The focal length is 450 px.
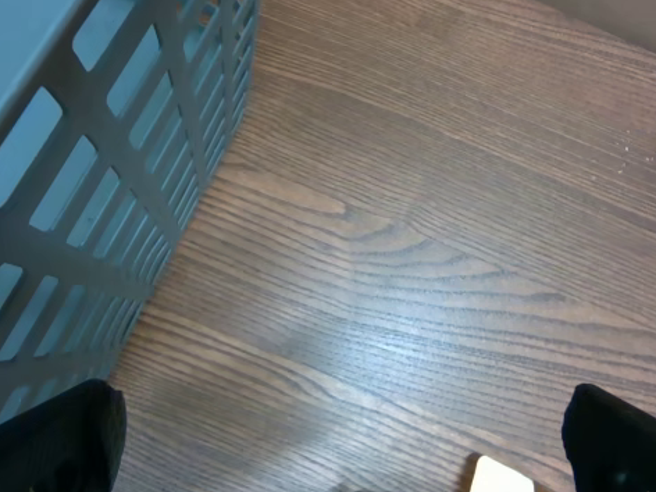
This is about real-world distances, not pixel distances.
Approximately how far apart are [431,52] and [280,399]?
0.31 meters

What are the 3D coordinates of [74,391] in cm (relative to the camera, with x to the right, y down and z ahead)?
(-4.7, 2.7, 8.4)

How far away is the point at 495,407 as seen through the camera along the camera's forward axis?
32.6 centimetres

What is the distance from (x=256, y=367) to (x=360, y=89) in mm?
232

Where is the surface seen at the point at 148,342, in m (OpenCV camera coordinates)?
(-0.122, 0.066, 0.308)

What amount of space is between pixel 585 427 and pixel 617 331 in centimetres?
32.0

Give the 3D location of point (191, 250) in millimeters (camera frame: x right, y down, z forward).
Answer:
(-98, 4, 325)

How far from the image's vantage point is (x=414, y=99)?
37.3 cm

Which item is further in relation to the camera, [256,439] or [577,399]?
[256,439]

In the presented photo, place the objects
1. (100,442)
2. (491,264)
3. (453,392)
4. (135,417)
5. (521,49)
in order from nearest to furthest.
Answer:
(100,442), (135,417), (453,392), (491,264), (521,49)

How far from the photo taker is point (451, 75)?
0.38 meters

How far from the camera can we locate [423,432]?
31.7 cm

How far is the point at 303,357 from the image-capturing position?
318 mm

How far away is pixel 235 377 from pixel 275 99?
21.3 centimetres

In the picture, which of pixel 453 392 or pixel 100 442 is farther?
pixel 453 392

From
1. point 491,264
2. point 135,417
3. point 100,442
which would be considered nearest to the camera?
point 100,442

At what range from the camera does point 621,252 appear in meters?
0.36

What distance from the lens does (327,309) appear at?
0.33 m

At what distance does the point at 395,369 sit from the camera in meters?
0.32

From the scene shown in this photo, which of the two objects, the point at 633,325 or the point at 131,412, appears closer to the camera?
the point at 131,412

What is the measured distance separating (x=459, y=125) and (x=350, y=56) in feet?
0.35

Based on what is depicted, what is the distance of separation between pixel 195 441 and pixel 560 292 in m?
0.29

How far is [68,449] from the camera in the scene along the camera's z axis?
0.08 m
